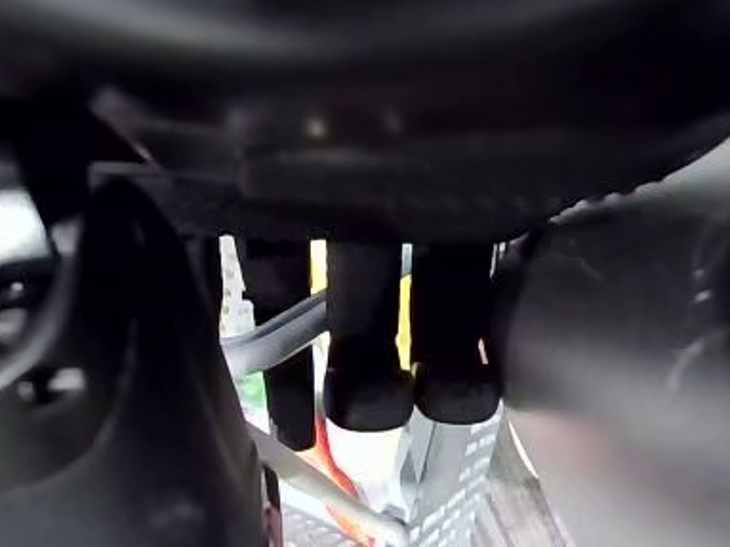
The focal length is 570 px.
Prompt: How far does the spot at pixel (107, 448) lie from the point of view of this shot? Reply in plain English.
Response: The depth at the spot at pixel (107, 448) is 5.9 cm.

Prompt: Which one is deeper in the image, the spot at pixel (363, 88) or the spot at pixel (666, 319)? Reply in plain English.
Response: Looking at the spot at pixel (666, 319) and the spot at pixel (363, 88), the one further back is the spot at pixel (666, 319).

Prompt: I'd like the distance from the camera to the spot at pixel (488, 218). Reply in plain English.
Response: The spot at pixel (488, 218) lies at roughly 6.8 cm from the camera.

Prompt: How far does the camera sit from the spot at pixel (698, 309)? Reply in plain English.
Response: The spot at pixel (698, 309) is at a depth of 7.5 cm.

